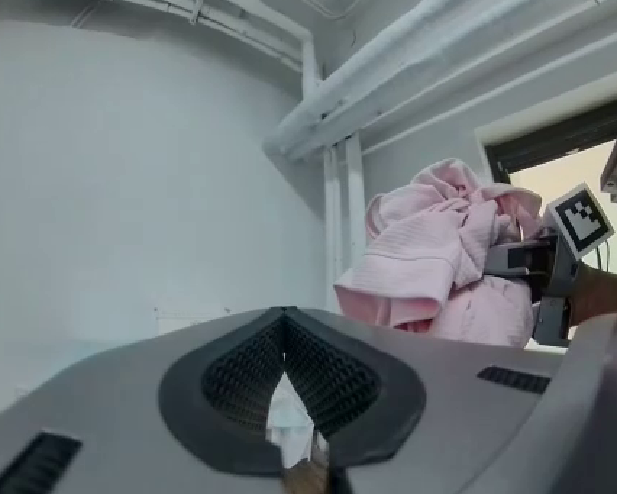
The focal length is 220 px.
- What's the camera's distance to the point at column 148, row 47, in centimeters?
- 78.1 centimeters from the camera.
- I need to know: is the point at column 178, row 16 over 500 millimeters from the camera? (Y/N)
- Y
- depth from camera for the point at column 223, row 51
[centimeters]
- Maybe 110.0 centimeters.
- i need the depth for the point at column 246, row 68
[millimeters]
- I'd say 1221 millimeters.
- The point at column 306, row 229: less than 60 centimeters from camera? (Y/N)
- N
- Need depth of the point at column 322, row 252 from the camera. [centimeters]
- 161.5 centimeters or so.
